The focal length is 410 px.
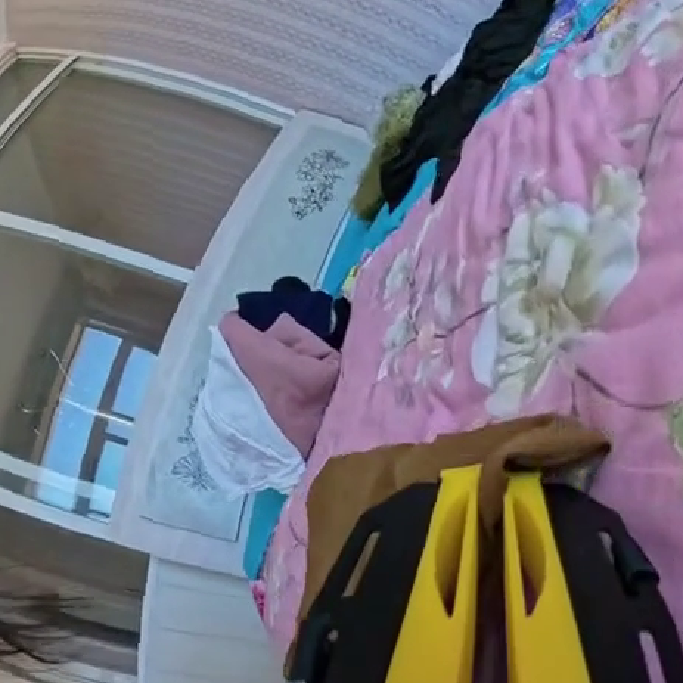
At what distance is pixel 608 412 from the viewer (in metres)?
0.134

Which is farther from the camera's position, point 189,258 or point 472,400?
point 189,258

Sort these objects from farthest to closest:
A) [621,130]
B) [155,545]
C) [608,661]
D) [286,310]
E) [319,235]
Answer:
[319,235] > [155,545] > [286,310] > [621,130] > [608,661]

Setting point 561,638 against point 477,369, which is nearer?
point 561,638

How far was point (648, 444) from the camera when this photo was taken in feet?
0.354

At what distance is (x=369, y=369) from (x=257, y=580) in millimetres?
666

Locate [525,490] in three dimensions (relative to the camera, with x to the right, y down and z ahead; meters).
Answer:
(0.045, 0.036, 0.091)

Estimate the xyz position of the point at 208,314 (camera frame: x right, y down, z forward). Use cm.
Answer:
(-44.8, -10.3, 144.0)

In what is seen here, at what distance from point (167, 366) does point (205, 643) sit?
3.050 ft

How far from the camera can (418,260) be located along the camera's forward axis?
51.7 centimetres

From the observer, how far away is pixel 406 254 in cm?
57.2

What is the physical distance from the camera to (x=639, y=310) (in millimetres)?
144

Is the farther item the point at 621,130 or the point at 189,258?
the point at 189,258

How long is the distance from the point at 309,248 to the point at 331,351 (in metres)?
0.905

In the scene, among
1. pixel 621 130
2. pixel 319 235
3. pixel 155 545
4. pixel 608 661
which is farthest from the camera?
pixel 319 235

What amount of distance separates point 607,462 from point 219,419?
0.724 metres

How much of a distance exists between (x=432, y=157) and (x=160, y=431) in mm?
1081

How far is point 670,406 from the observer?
107mm

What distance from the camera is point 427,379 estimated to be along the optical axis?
0.355m

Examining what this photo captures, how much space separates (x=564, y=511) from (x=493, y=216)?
31.0 centimetres

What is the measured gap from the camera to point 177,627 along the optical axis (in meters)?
1.194

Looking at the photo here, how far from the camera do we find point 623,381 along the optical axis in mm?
134

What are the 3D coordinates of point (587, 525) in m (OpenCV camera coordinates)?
(0.053, 0.039, 0.073)
